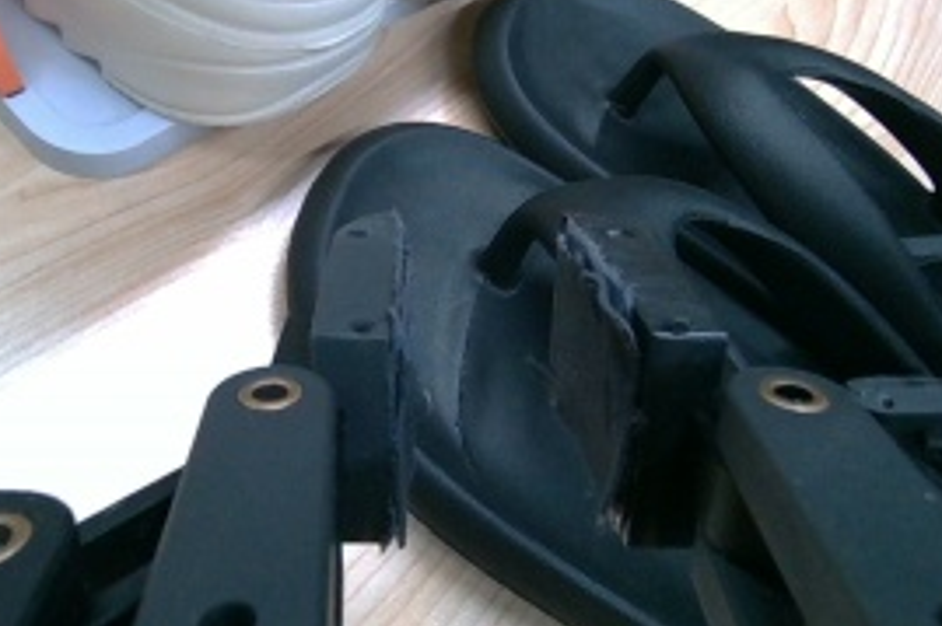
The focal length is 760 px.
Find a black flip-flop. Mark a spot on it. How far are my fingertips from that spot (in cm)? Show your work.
Where the fingertips would meet: pixel (474, 279), depth: about 11.2 cm
Black flip-flop: pixel (534, 285), depth: about 21.9 cm
Ahead = object depth - fingertip depth = 21.9 - 11.2 = 10.7 cm
Right of the fingertips: about 2.7 cm
Down from the fingertips: about 0.3 cm
Distance = sqrt(ahead^2 + right^2 + down^2) = sqrt(10.7^2 + 2.7^2 + 0.3^2) = 11.0 cm
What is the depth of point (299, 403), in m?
0.072
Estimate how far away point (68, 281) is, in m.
0.198
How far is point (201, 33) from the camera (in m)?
0.186
